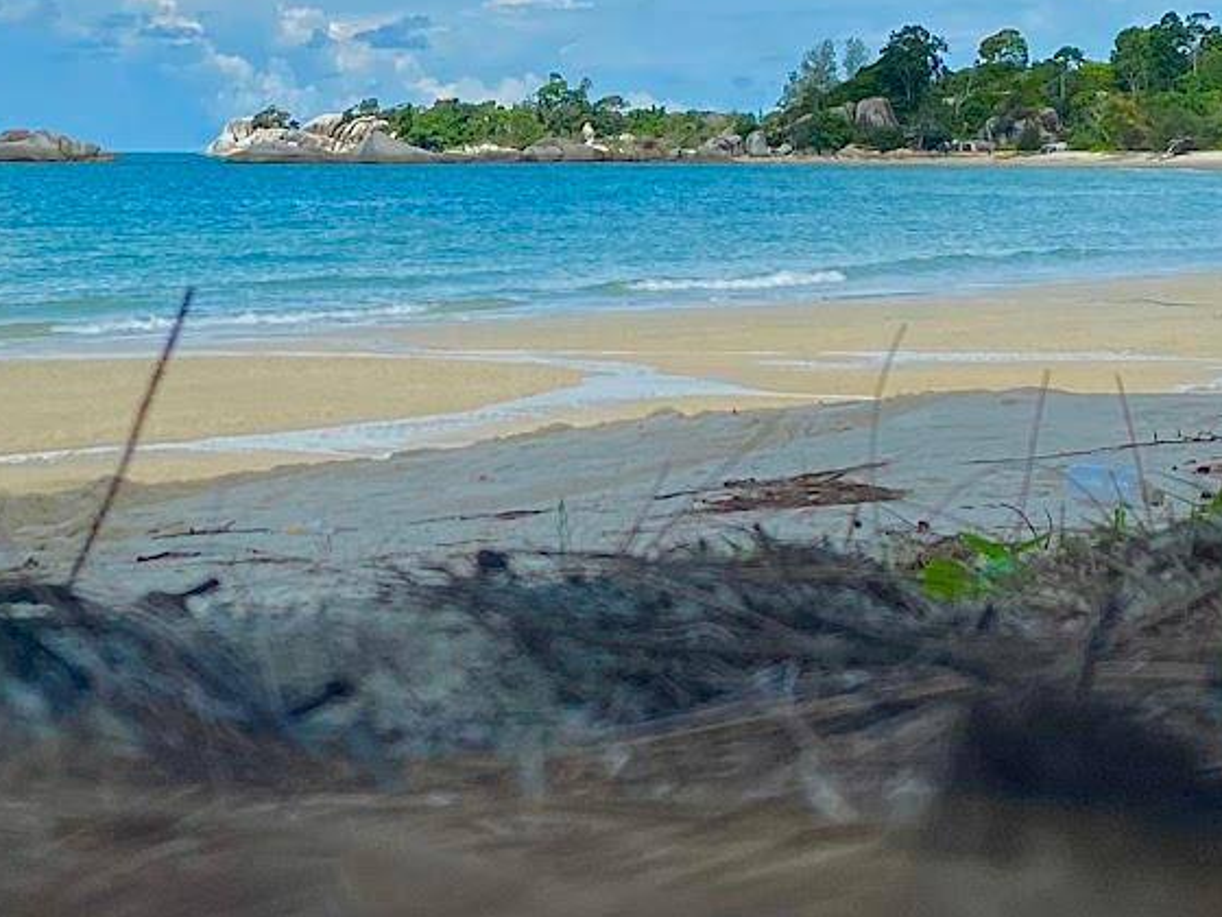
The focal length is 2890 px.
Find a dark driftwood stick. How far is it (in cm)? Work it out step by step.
Location: (136, 435)
Opposite edges: (73, 586), (193, 289)
Apparent size = √((193 - 73)² + (586 - 289)²) = 320 px
Actual size ≈ 5.0 cm
Depth = focal length · actual size / apparent size = 2890 · 5.0 / 320 = 45.2 cm
